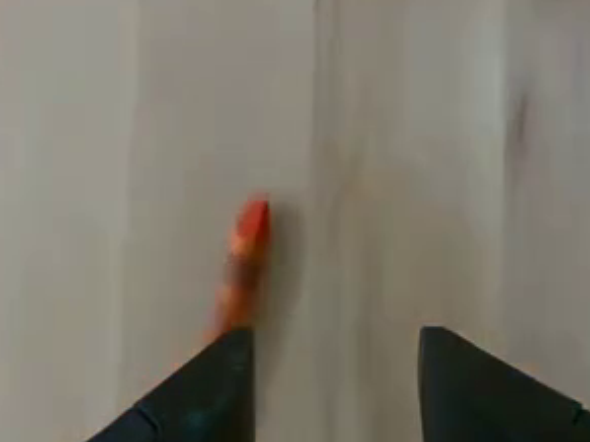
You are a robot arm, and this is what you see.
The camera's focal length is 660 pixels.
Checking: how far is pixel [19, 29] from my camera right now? 174 mm.
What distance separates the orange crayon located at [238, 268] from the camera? It's about 153 mm away.
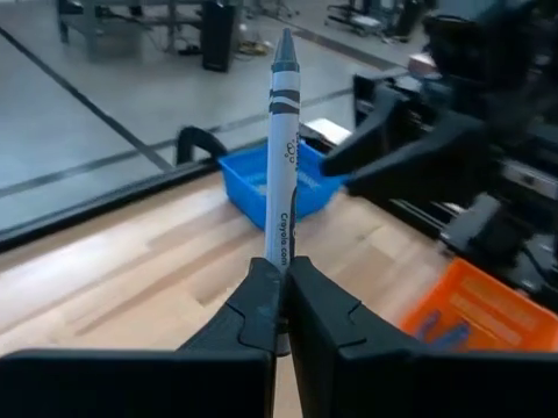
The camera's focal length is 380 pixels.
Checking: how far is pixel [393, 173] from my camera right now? 234 mm.
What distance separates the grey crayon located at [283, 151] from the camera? It's about 102 mm away.
